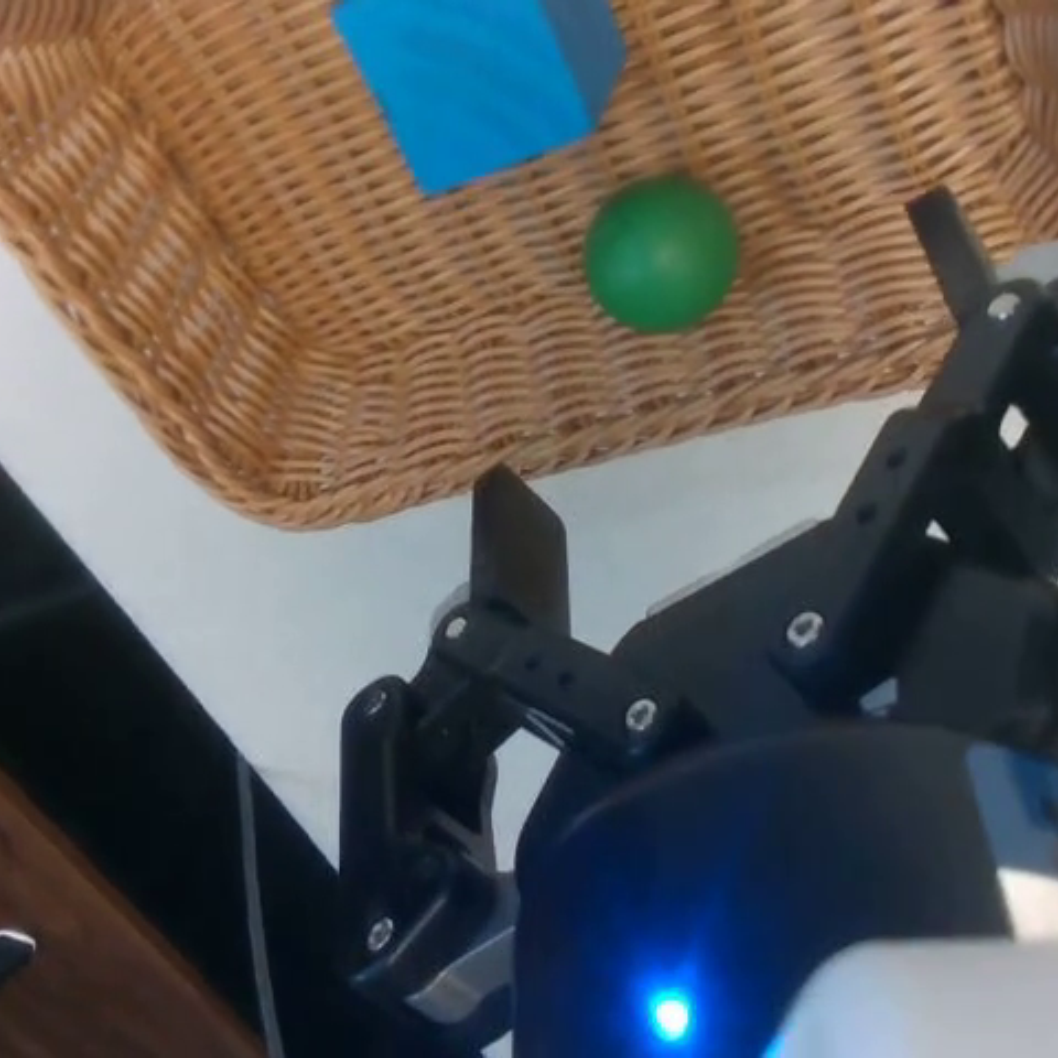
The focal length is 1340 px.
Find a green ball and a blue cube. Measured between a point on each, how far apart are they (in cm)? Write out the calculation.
Green ball: at (660, 243), depth ≈ 36.6 cm
Blue cube: at (483, 87), depth ≈ 32.0 cm
Gap in the image plane ≈ 5.2 cm
Depth gap = 36.6 - 32.0 = 4.6 cm
Distance = √(gap in the image plane² + depth gap²) = √(5.2² + 4.6²) = 6.9 cm
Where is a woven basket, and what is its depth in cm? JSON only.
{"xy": [338, 342], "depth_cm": 45.0}
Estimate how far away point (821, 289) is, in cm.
38.4
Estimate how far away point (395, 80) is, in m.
0.32
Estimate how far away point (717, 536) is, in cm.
50.2
